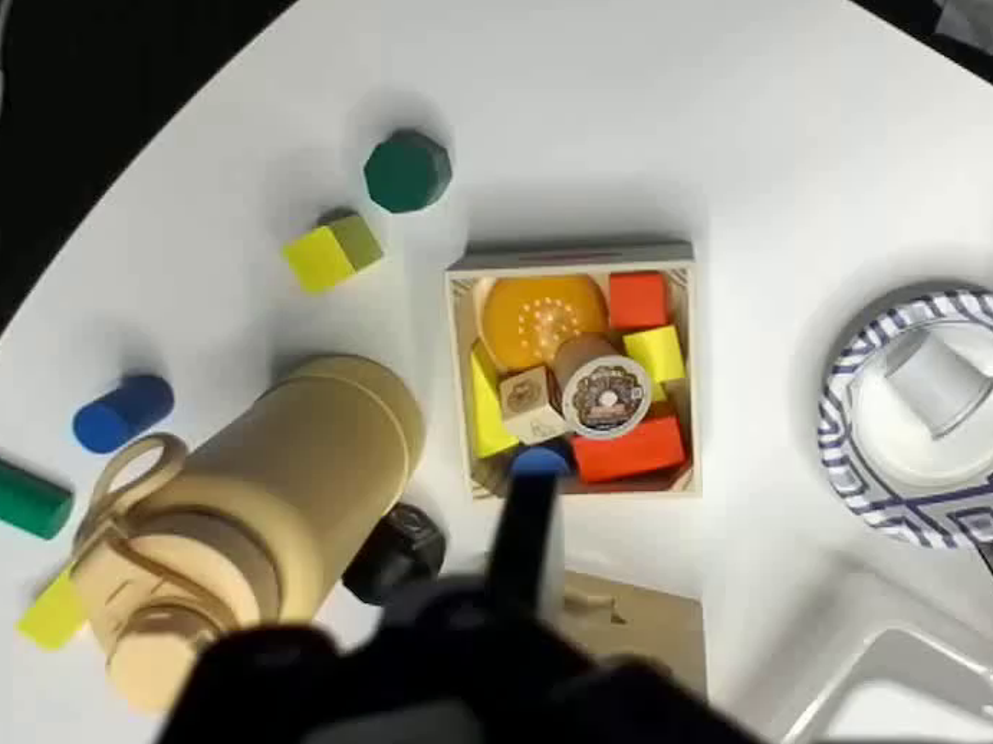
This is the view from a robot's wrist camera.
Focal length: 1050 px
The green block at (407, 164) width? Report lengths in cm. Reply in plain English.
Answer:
Edge to edge, the green block at (407, 164) spans 4.1 centimeters.
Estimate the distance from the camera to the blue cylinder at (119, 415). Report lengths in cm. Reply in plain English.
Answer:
The depth of the blue cylinder at (119, 415) is 58.2 centimeters.
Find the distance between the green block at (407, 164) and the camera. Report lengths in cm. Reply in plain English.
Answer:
The camera sees the green block at (407, 164) at a depth of 55.3 centimeters.
